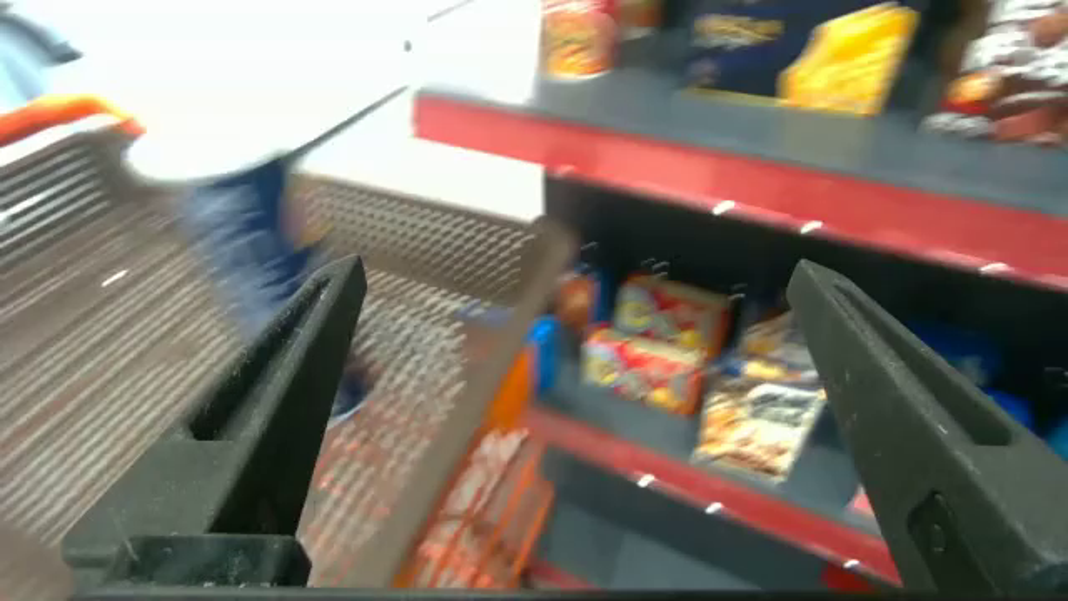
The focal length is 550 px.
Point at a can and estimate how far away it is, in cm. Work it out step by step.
Pixel: (579, 30)
Endpoints: (543, 39), (616, 39)
Size in pixels = 616 - 543 = 73 px
True size ≈ 6.8 cm
Distance from the camera = focal length * true size / size in pixels = 550 * 6.8 / 73 = 51.2 cm
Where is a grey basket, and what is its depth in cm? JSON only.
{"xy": [117, 334], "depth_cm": 50.0}
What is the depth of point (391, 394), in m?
0.449
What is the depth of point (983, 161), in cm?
41.1
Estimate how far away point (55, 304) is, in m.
0.516
